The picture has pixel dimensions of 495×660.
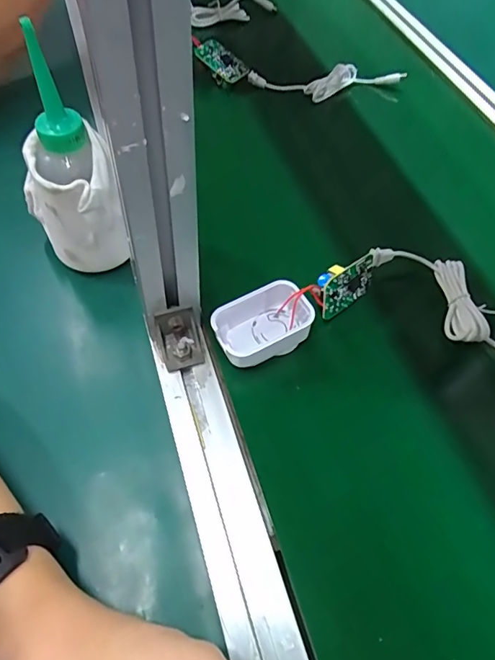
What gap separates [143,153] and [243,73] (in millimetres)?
408

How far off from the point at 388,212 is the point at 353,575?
0.569 metres

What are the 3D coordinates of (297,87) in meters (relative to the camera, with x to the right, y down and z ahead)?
(0.059, -0.285, 0.556)

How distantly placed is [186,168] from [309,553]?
11.89 inches

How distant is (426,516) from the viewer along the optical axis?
0.378 m

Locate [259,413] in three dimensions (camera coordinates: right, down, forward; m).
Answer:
(0.009, 0.065, 0.365)

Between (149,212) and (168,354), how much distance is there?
0.393 ft

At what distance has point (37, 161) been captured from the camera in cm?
31.1

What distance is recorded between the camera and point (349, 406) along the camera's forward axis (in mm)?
375

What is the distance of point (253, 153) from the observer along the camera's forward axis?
564mm

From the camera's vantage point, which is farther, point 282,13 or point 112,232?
point 282,13

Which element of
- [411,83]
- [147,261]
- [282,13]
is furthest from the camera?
[282,13]

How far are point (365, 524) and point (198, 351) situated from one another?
0.641 ft

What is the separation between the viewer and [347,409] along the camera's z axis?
1.232 feet

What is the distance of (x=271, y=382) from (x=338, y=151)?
0.422 metres

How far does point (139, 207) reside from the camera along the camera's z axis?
0.838 feet

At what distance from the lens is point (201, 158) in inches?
20.06

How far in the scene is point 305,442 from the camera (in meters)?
0.376

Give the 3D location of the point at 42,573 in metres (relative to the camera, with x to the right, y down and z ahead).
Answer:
(-0.095, 0.113, 0.217)

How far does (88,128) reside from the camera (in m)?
0.323

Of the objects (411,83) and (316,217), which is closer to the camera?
(411,83)

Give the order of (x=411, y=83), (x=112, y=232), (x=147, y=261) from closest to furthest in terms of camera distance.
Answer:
(x=147, y=261)
(x=112, y=232)
(x=411, y=83)

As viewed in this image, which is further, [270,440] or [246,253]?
[246,253]
